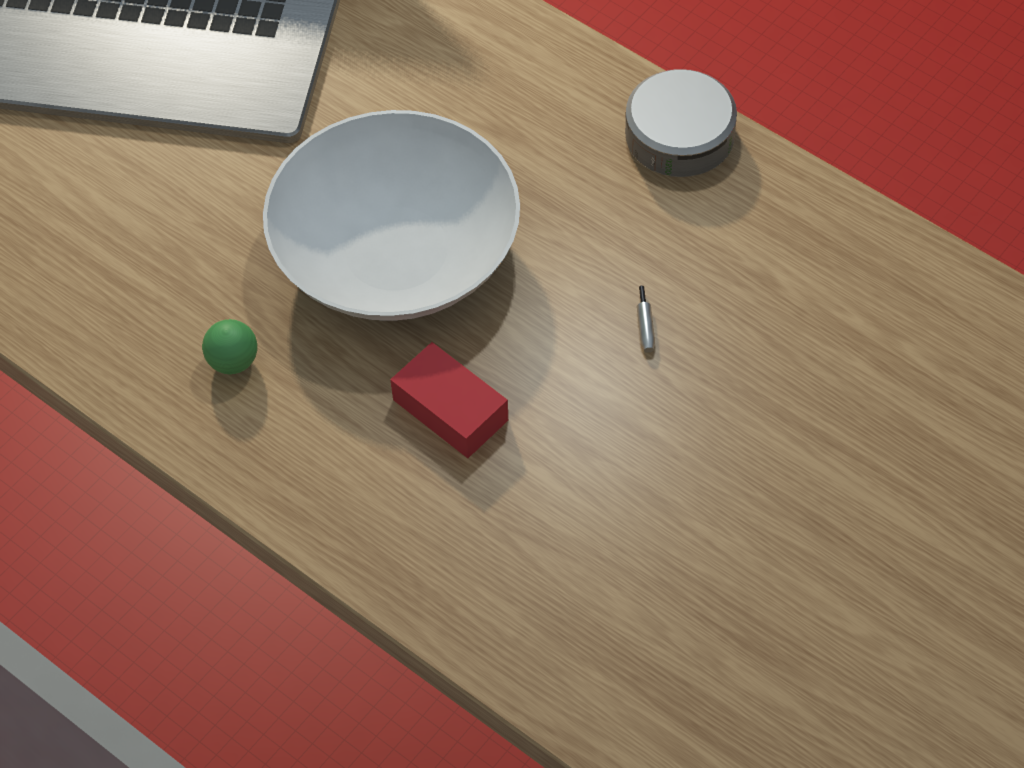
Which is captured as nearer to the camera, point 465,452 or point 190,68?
point 465,452

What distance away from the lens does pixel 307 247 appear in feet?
5.263

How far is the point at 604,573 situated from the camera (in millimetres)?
1467

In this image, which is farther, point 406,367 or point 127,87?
point 127,87

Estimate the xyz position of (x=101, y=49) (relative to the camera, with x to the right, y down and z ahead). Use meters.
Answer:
(-0.329, -0.268, 1.720)

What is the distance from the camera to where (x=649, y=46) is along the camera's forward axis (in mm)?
2826

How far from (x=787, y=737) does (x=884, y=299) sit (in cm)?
35.9

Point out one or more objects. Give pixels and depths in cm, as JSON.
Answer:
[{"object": "block", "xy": [449, 400], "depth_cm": 151.3}, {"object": "can", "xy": [680, 123], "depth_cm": 163.4}]

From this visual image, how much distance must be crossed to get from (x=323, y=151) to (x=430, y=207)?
3.59 inches

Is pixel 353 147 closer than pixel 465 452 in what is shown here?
No

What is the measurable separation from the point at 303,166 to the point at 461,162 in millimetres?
119

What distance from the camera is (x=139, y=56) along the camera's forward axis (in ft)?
5.626

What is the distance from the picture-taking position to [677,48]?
9.260 feet

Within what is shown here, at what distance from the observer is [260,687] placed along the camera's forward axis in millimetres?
2342

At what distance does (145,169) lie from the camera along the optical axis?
1.668 metres

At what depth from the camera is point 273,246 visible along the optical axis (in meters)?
1.562

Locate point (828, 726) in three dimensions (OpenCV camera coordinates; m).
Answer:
(0.207, 0.224, 1.402)

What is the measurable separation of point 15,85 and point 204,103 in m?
0.154
